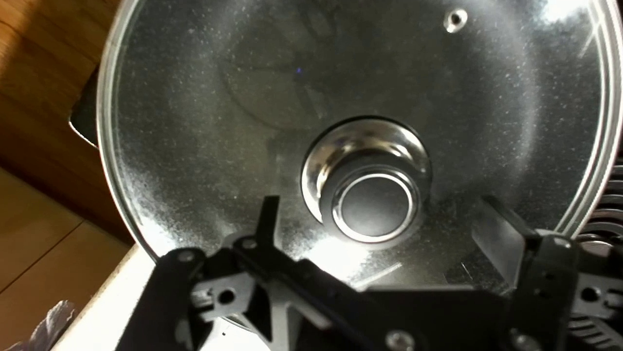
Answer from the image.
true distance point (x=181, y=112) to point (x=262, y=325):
0.14m
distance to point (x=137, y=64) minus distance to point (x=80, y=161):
-1.02m
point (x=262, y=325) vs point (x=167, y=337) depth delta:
0.03m
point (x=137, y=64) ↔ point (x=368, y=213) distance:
0.14m
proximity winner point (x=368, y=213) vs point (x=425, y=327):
point (x=425, y=327)
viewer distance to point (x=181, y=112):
0.21m
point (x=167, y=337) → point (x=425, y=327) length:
0.06m
